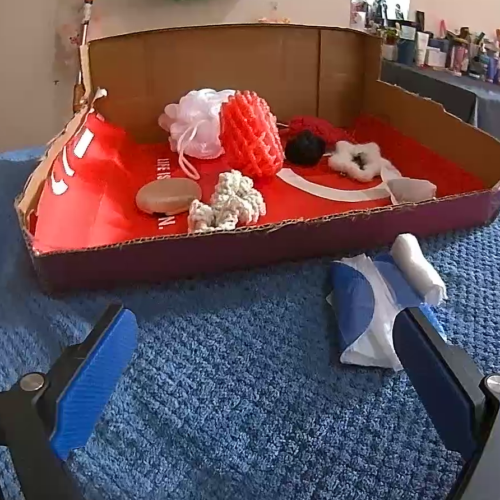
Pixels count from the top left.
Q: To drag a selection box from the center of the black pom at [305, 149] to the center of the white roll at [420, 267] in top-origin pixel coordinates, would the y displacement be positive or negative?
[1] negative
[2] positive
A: 2
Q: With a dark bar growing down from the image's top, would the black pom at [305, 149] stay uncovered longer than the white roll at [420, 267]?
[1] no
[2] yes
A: 1
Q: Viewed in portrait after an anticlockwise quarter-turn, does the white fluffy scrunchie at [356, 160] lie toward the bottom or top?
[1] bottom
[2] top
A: 2
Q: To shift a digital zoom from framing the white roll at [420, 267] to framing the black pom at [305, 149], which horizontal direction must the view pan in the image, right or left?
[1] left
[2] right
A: 1
